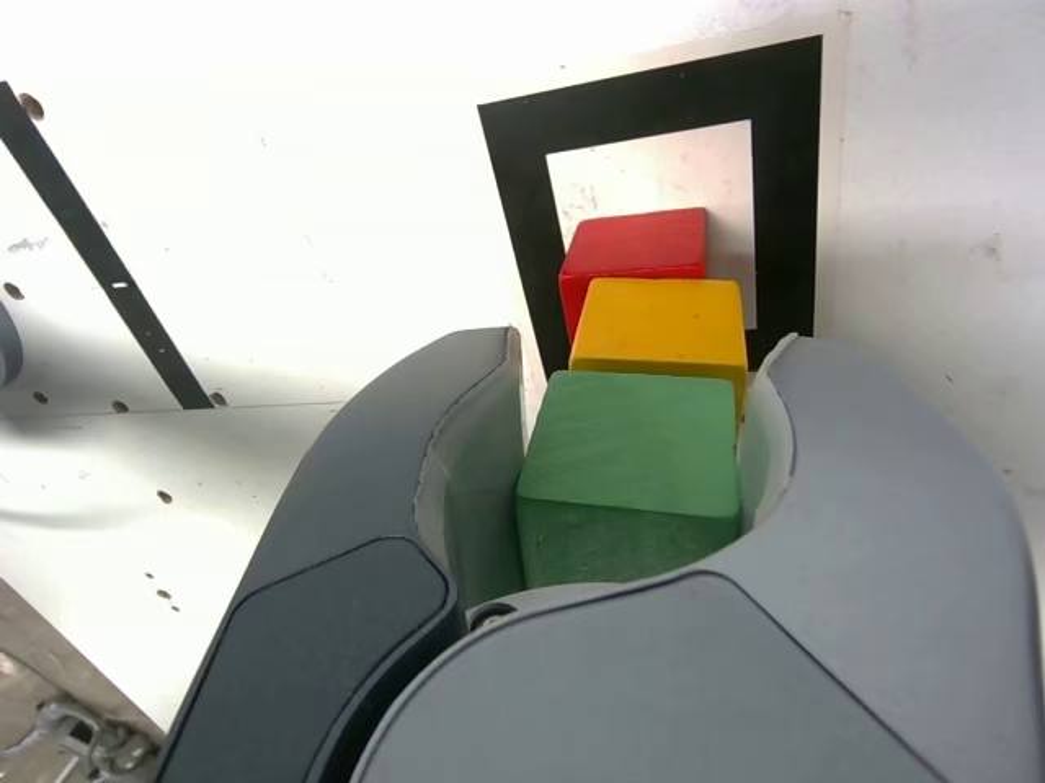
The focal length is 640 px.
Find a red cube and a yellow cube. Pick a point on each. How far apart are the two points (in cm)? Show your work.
Red cube: pixel (635, 252), depth ≈ 18.4 cm
Yellow cube: pixel (655, 327), depth ≈ 15.5 cm
Offset in the image plane ≈ 2.5 cm
Depth offset = 18.4 - 15.5 = 2.9 cm
Total distance = sqrt(offset in the image plane^2 + depth offset^2) = sqrt(2.5^2 + 2.9^2) = 3.8 cm
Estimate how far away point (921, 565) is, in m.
0.06
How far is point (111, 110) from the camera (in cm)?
22.6
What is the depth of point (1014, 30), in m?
0.16
